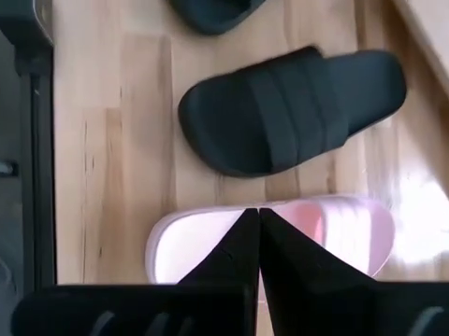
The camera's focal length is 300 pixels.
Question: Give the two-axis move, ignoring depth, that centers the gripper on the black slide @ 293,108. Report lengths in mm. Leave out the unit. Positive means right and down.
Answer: 39, -14

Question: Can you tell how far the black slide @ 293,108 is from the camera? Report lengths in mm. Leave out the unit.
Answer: 256

